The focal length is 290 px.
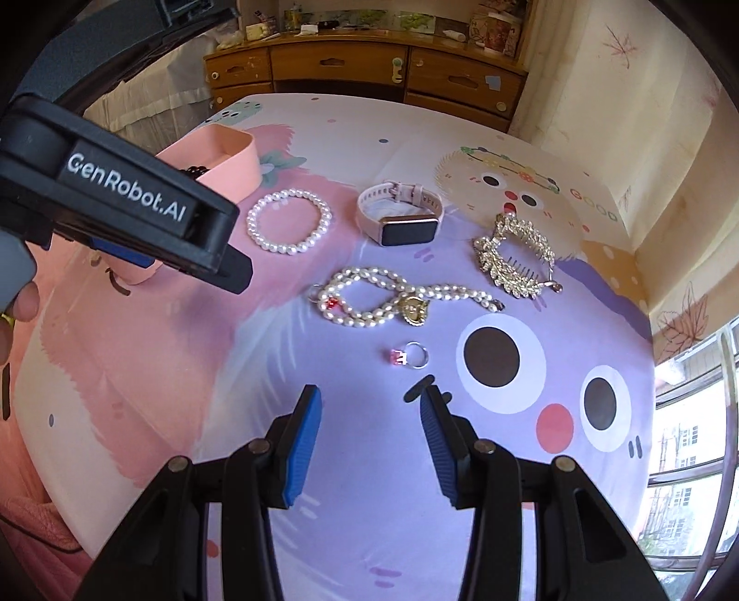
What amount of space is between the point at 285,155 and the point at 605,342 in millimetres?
358

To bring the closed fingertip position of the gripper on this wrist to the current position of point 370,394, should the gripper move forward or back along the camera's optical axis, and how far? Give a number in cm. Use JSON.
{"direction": "forward", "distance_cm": 2.5}

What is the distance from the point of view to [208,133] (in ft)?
0.78

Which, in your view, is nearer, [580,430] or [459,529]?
[459,529]

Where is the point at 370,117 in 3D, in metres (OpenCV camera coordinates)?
(0.000, -0.272, 0.312)

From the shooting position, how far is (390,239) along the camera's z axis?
19.4 centimetres

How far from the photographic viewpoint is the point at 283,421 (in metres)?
0.09

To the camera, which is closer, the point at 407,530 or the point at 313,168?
the point at 407,530

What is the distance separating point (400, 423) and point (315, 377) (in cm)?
5.4

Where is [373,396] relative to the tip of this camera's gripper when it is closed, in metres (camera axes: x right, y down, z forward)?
(0.000, 0.007, 0.024)

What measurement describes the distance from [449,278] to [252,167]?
195 millimetres

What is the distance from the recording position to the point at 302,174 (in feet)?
0.80

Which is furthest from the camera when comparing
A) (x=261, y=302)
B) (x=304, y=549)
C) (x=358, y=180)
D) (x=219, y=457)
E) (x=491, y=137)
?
(x=491, y=137)

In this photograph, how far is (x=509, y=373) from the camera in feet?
0.53

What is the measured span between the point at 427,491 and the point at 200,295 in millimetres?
197

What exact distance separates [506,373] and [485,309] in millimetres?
46

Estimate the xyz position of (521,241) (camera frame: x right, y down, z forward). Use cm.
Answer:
(12.8, -6.6, 20.9)

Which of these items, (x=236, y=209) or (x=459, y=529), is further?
(x=459, y=529)

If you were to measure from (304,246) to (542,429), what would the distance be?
8.01 inches

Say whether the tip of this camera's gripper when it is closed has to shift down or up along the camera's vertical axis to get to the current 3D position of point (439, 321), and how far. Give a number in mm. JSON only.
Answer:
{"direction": "up", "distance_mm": 35}

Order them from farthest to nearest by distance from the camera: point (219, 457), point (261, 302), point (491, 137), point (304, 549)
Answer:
1. point (491, 137)
2. point (261, 302)
3. point (219, 457)
4. point (304, 549)

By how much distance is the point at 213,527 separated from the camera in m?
0.11

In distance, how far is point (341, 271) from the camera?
186mm

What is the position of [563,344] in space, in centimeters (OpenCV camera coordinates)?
(14.0, 1.9, 17.1)

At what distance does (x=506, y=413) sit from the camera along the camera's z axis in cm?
15.0

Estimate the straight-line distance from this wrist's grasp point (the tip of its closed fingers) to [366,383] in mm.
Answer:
28

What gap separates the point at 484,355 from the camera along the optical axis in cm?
16.6
